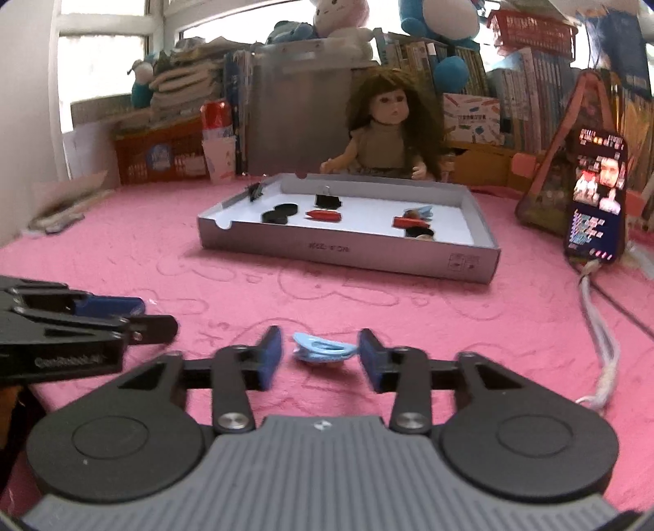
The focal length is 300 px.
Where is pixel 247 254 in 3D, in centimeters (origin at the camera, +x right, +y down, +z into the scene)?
(-7.7, -0.6, 30.1)

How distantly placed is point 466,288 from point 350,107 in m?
0.393

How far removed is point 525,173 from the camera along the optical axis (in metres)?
0.380

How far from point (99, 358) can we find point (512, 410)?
0.156 m

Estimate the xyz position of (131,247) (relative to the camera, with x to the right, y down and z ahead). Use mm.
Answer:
(-247, -17, 335)

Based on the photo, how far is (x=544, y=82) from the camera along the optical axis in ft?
1.383

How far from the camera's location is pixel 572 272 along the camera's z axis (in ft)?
0.839

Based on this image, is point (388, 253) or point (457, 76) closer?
point (388, 253)

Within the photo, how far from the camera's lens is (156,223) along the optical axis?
407mm

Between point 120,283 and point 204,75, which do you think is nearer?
point 120,283

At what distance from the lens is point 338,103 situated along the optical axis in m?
0.563

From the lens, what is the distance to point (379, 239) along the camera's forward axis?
0.256 m

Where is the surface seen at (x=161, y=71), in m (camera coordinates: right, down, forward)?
(-0.450, -0.525, 0.636)

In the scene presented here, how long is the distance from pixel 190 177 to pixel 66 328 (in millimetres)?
665

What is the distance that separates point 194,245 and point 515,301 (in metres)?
0.333

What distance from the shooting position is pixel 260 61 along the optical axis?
56.5 cm

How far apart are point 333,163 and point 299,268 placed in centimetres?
28.9

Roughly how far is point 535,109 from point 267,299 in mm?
618

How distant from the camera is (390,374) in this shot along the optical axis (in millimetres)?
93

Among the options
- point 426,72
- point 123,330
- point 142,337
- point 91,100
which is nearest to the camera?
point 123,330

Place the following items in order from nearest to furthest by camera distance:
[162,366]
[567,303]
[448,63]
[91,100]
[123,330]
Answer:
1. [162,366]
2. [123,330]
3. [567,303]
4. [448,63]
5. [91,100]

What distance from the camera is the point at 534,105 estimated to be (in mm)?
446

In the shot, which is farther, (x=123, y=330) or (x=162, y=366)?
(x=123, y=330)
